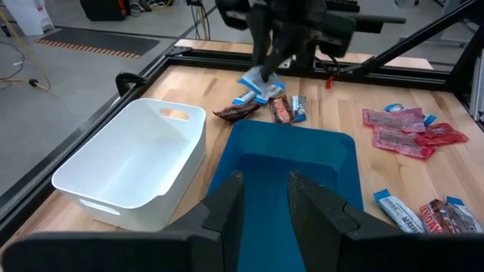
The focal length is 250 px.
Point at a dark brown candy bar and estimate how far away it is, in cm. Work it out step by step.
Pixel: (234, 112)
Opposite edges: (220, 117), (258, 105)
Apparent span = √((258 − 220)² + (117 − 105)²) = 40 px
Physical span ≈ 8.5 cm
Depth = focal length × physical span ÷ apparent span = 250 × 8.5 ÷ 40 = 53.1 cm
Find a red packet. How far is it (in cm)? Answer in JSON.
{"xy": [390, 139], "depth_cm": 45.5}
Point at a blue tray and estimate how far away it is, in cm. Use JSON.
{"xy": [271, 149], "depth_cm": 42.1}
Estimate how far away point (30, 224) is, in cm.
33.7
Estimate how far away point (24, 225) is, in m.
0.334
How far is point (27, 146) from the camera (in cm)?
169.0
